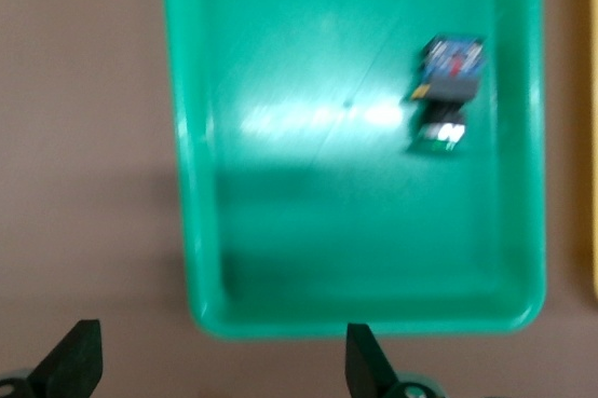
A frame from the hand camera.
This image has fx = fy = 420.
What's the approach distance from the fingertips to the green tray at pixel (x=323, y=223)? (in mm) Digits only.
159

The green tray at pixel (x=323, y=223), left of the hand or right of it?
right

